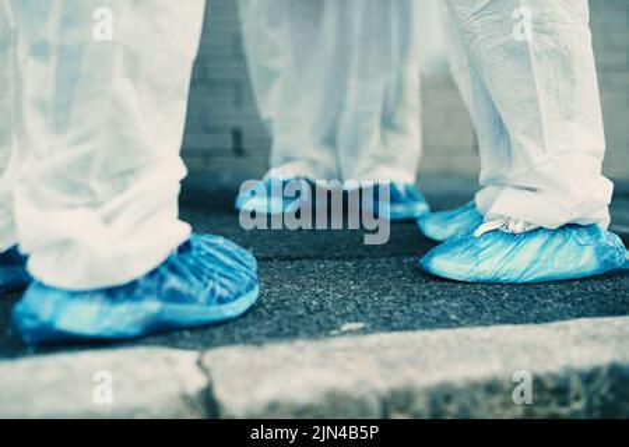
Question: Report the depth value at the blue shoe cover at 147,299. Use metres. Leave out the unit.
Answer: 1.152

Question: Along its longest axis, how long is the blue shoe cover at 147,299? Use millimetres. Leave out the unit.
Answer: 290

